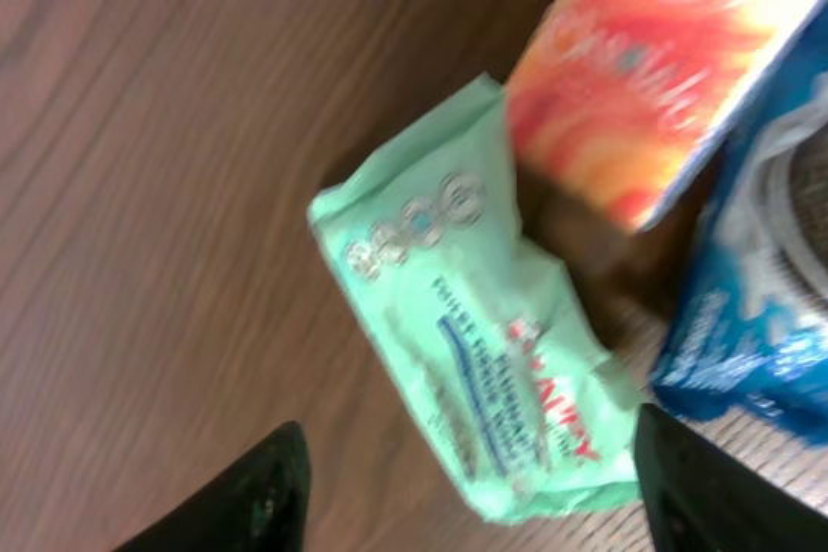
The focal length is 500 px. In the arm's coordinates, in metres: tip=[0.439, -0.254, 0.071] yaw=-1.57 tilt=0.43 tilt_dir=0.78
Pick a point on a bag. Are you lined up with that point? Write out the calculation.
Bag: pixel (821, 266)
Spot straight below the gripper: (513, 372)
Error right in the image ≈ 0.071 m
Error up in the image ≈ 0.034 m
Image right, in the arm's axes = (cos(yaw), sin(yaw)) = (cos(-1.57), sin(-1.57)) = (0.001, -1.000)
Image up, in the arm's axes = (-sin(yaw), cos(yaw)) = (1.000, 0.001)
Move = error right * image right + error up * image up = 0.071 * (0.001, -1.000) + 0.034 * (1.000, 0.001) = (0.034, -0.071) m
Target = tip + move = (0.439, -0.254) + (0.034, -0.071) = (0.473, -0.325) m
Distance to move = sqrt(0.034^2 + (-0.071)^2) = 0.079 m
Lined up (within 0.02 m)? 0.079 >= 0.02, so no
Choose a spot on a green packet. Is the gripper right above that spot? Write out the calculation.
Green packet: pixel (520, 397)
Spot straight below the gripper: (513, 372)
Error right in the image ≈ 0.002 m
Error up in the image ≈ -0.008 m
Image right, in the arm's axes = (cos(yaw), sin(yaw)) = (cos(-1.57), sin(-1.57)) = (0.001, -1.000)
Image up, in the arm's axes = (-sin(yaw), cos(yaw)) = (1.000, 0.001)
Move = error right * image right + error up * image up = 0.002 * (0.001, -1.000) + (-0.008) * (1.000, 0.001) = (-0.008, -0.002) m
Target = tip + move = (0.439, -0.254) + (-0.008, -0.002) = (0.431, -0.256) m
Distance to move = sqrt((-0.008)^2 + (-0.002)^2) = 0.008 m
Lined up (within 0.02 m)? 0.008 < 0.02, so yes
